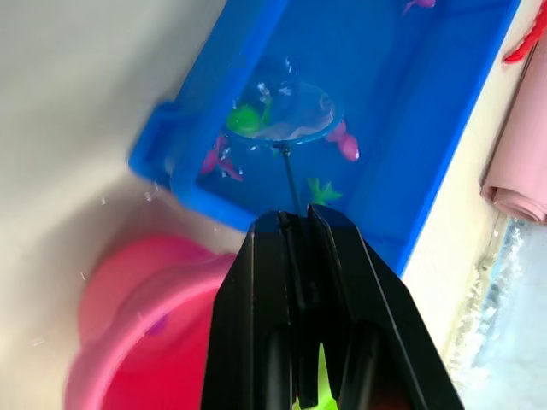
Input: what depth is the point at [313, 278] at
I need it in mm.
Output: 68 millimeters
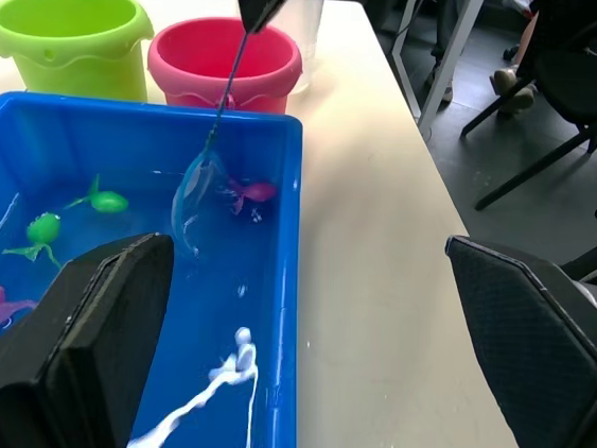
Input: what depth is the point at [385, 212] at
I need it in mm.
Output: 317 millimeters
